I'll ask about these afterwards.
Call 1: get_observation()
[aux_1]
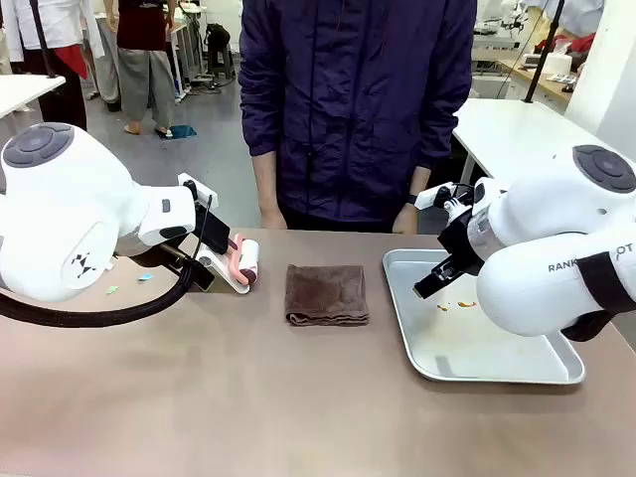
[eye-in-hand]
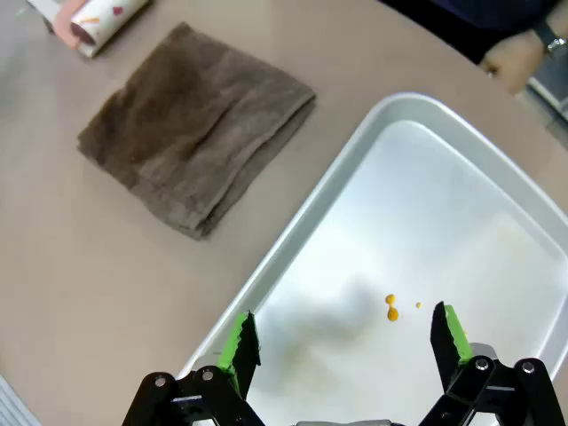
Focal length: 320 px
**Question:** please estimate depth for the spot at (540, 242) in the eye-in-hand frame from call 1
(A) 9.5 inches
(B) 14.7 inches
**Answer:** A

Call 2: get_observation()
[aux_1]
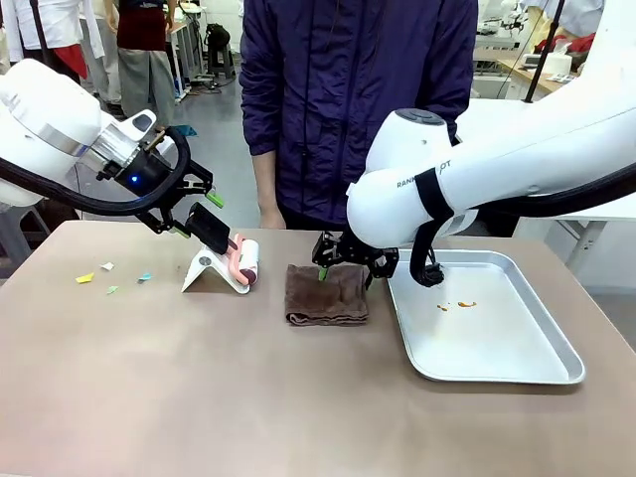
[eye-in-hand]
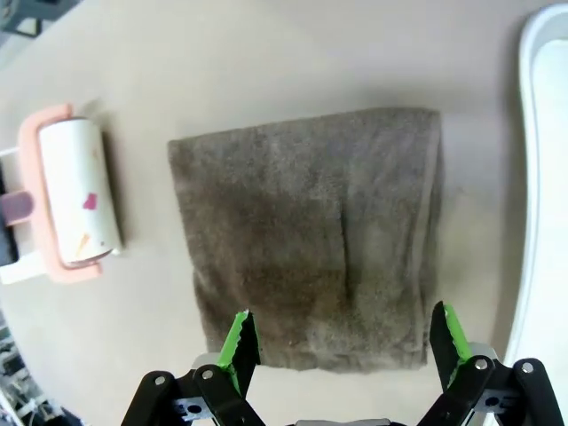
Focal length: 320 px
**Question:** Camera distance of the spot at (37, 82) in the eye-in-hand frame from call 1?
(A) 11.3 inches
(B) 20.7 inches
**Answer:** A

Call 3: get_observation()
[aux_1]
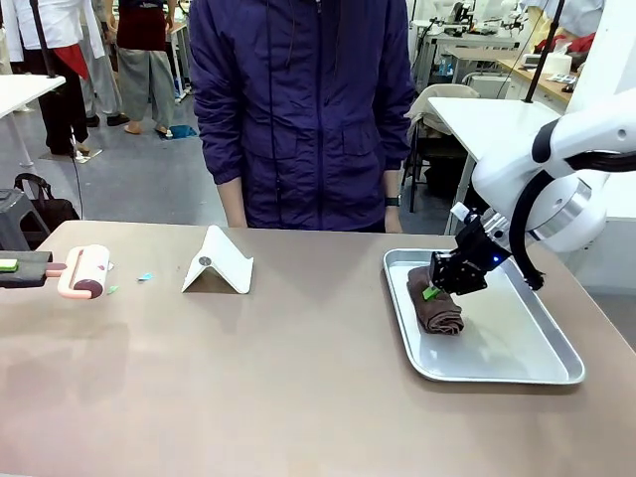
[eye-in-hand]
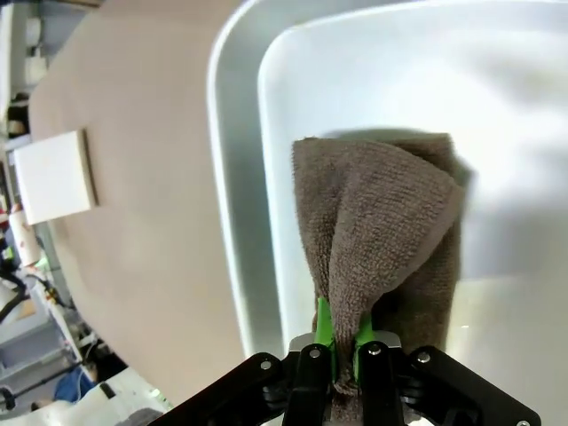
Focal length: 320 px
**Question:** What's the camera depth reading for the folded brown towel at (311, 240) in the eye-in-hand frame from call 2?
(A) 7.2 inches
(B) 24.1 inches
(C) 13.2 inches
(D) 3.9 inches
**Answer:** A

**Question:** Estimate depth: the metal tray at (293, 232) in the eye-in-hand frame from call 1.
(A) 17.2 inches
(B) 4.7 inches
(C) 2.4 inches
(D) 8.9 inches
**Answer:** D

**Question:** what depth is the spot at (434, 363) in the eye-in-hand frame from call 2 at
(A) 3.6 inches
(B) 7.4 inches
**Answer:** B

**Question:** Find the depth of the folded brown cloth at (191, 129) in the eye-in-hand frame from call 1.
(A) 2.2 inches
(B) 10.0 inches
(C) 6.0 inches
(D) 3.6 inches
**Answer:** B

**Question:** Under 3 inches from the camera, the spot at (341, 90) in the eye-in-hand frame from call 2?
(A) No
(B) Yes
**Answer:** A

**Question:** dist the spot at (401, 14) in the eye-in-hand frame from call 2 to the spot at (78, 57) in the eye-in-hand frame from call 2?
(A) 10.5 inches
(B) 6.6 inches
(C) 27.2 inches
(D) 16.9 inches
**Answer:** A

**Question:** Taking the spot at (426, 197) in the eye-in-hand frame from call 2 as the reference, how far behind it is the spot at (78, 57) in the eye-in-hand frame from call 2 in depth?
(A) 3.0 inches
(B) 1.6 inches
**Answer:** A

